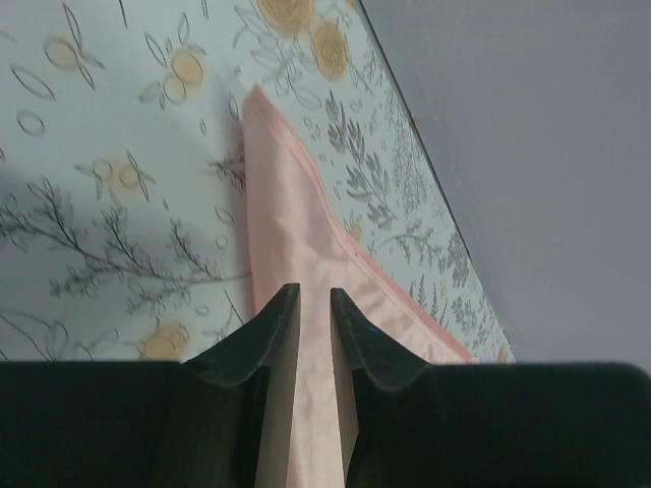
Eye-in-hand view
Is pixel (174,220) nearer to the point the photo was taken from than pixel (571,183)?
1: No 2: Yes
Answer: 2: Yes
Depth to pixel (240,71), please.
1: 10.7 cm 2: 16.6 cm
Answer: 2: 16.6 cm
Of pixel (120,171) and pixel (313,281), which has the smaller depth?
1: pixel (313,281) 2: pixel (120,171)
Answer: 2: pixel (120,171)
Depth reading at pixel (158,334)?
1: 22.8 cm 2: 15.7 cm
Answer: 2: 15.7 cm
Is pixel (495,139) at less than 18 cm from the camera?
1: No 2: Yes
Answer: 1: No
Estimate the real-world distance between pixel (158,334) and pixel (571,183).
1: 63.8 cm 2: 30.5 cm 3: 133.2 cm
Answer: 2: 30.5 cm
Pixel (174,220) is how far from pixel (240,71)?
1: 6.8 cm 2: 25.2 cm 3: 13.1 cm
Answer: 1: 6.8 cm
